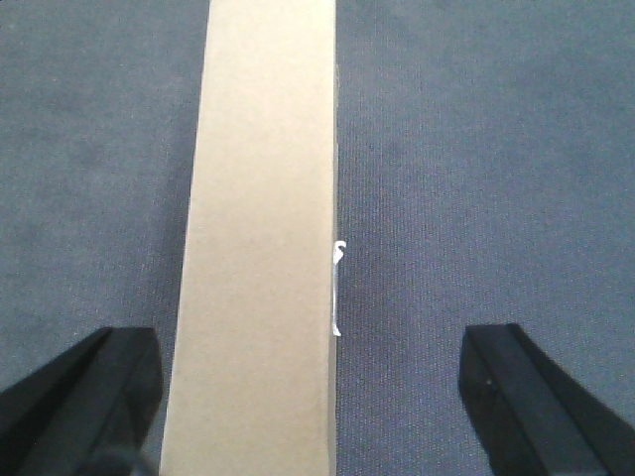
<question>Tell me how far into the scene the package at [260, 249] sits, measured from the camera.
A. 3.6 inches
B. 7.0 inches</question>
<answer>B</answer>
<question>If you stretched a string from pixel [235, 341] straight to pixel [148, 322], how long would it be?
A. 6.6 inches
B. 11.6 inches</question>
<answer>A</answer>
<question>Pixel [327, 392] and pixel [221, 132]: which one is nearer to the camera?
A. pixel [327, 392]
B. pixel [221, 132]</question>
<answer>A</answer>
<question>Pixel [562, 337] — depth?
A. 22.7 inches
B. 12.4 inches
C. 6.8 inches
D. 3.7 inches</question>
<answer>B</answer>
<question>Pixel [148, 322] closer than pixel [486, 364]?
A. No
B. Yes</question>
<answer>A</answer>
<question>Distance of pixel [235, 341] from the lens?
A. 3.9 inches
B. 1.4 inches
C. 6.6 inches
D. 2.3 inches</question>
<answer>C</answer>
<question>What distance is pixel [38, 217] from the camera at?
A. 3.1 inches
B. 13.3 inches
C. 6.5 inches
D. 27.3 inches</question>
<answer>B</answer>
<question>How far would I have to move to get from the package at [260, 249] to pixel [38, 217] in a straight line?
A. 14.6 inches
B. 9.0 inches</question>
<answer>B</answer>
